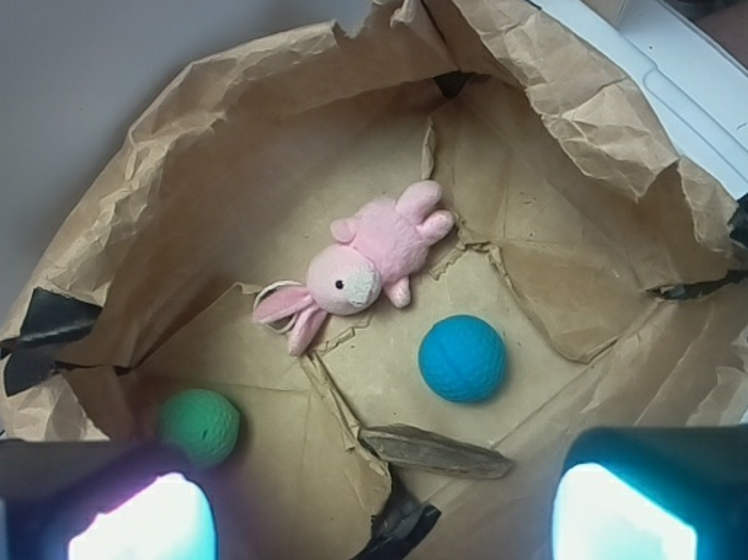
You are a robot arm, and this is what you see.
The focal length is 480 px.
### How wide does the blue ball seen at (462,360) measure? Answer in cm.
3.9

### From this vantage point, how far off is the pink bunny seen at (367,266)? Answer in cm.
22.5

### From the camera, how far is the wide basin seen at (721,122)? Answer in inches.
9.3

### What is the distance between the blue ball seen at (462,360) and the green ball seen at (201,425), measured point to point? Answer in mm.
129

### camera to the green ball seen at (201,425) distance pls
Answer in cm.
23.3

